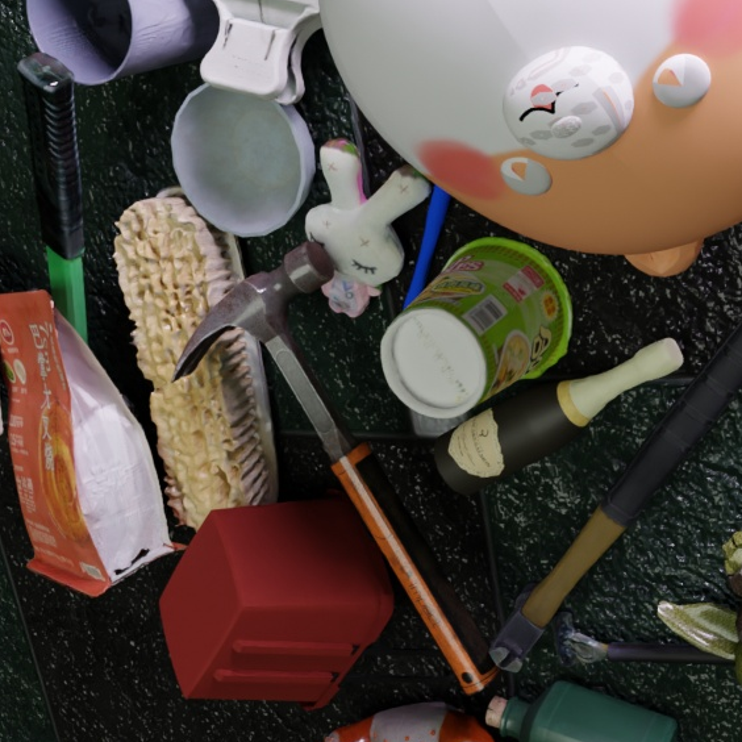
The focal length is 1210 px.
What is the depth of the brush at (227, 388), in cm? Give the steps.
Edges: (162, 191), (232, 507)
Real span parallel to the image plane ≈ 23.8 cm
Span in pixels = √((232 - 162)² + (507 - 191)²) = 324 px
Distance from the camera = focal length · real span / span in pixels = 1210 · 23.8 / 324 = 88.9 cm
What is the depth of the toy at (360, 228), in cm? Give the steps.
Edges: (407, 164), (352, 317)
Real span parallel to the image plane ≈ 10.8 cm
Span in pixels = √((407 - 352)² + (317 - 164)²) = 163 px
Distance from the camera = focal length · real span / span in pixels = 1210 · 10.8 / 163 = 80.2 cm
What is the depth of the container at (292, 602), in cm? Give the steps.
Edges: (159, 600), (395, 600)
Real span parallel to the image plane ≈ 17.4 cm
Span in pixels = 395 - 159 = 236 px
Distance from the camera = focal length · real span / span in pixels = 1210 · 17.4 / 236 = 89.2 cm
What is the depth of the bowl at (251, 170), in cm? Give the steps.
Edges: (240, 92), (240, 237)
Real span parallel to the image plane ≈ 9.8 cm
Span in pixels = 237 - 92 = 145 px
Distance from the camera = focal length · real span / span in pixels = 1210 · 9.8 / 145 = 81.8 cm
